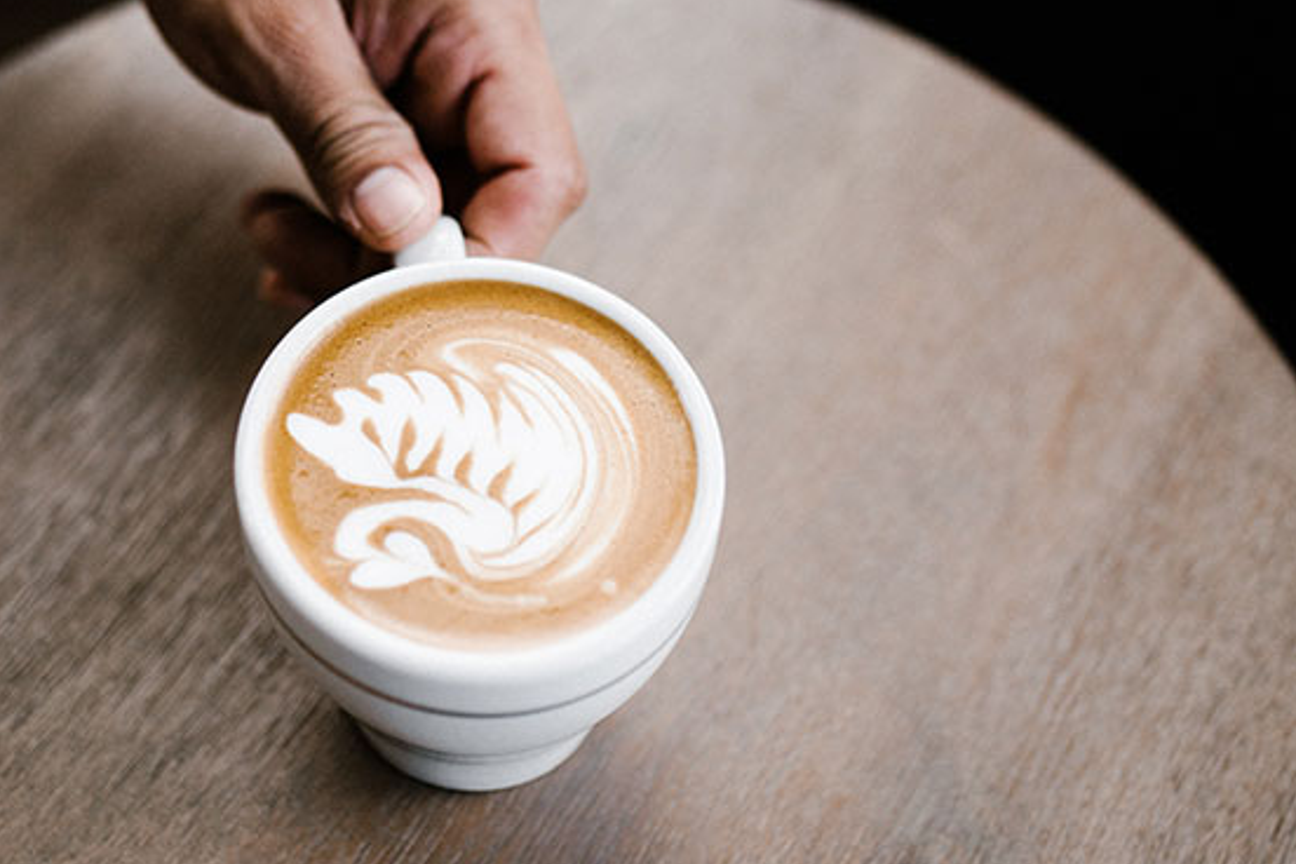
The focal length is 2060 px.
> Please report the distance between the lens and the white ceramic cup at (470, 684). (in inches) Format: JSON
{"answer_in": 15.6}
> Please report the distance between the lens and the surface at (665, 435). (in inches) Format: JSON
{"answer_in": 17.2}
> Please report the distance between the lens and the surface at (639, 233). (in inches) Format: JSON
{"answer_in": 22.1}
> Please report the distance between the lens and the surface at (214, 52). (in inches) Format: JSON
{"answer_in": 21.9}
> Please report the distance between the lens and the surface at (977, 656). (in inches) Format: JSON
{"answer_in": 18.8}
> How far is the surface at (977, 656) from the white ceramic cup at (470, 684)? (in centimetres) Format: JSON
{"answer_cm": 14.3}
